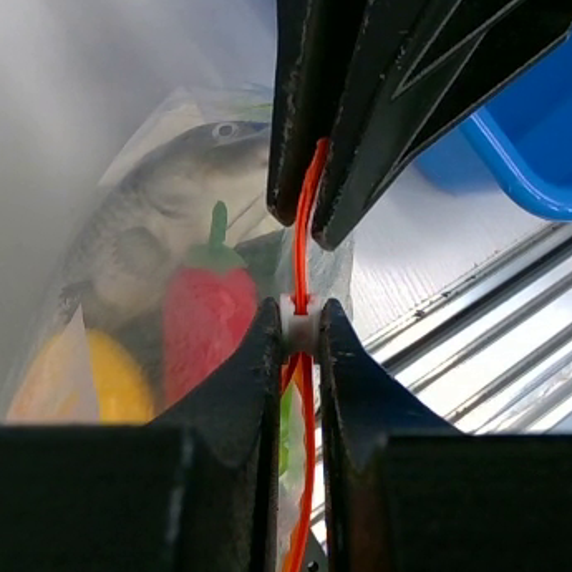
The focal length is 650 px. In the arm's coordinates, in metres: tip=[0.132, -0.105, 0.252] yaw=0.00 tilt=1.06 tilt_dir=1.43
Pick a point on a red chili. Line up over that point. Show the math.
Red chili: at (211, 295)
Going straight down, the gripper lands at: (246, 323)
Offset right in the image ≈ -0.012 m
Offset up in the image ≈ 0.010 m
Image right, in the arm's axes = (cos(yaw), sin(yaw)) = (cos(0.00), sin(0.00)) = (1.000, 0.000)
Image up, in the arm's axes = (-sin(yaw), cos(yaw)) = (0.000, 1.000)
Move = offset right · image right + offset up · image up = -0.012 · (1.000, 0.000) + 0.010 · (0.000, 1.000) = (-0.012, 0.010) m
Goal = tip + move = (0.132, -0.105) + (-0.012, 0.010) = (0.120, -0.095) m
Distance to move = √((-0.012)² + 0.010²) = 0.016 m
Already lined up (within 0.02 m)? 0.016 < 0.02, so yes
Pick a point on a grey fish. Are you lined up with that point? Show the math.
Grey fish: at (123, 257)
Going straight down, the gripper lands at: (246, 323)
Offset right in the image ≈ -0.045 m
Offset up in the image ≈ 0.027 m
Image right, in the arm's axes = (cos(yaw), sin(yaw)) = (cos(0.00), sin(0.00)) = (1.000, 0.000)
Image up, in the arm's axes = (-sin(yaw), cos(yaw)) = (0.000, 1.000)
Move = offset right · image right + offset up · image up = -0.045 · (1.000, 0.000) + 0.027 · (0.000, 1.000) = (-0.045, 0.027) m
Goal = tip + move = (0.132, -0.105) + (-0.045, 0.027) = (0.087, -0.078) m
Distance to move = √((-0.045)² + 0.027²) = 0.052 m
Lined up (within 0.02 m)? 0.052 ≥ 0.02, so no
